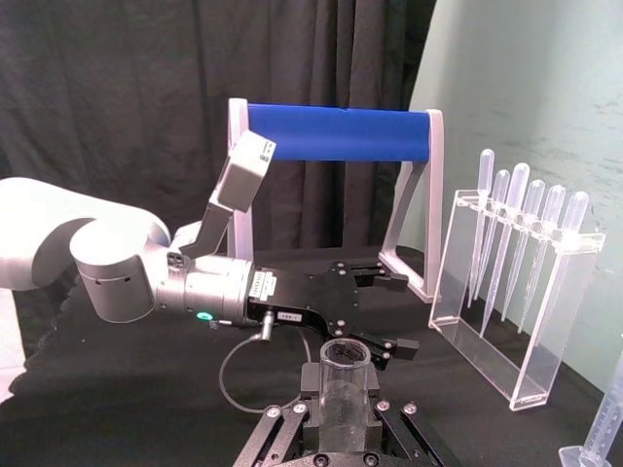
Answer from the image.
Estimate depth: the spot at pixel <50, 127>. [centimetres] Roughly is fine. 104 cm from the camera.
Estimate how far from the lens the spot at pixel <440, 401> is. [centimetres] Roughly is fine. 40 cm or so.
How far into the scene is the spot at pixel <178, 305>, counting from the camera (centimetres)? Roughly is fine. About 33 cm.
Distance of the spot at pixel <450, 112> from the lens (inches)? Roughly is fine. 44 in or so.
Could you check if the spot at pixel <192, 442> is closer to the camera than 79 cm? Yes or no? Yes.
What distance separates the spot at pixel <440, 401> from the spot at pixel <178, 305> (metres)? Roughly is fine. 0.28 m
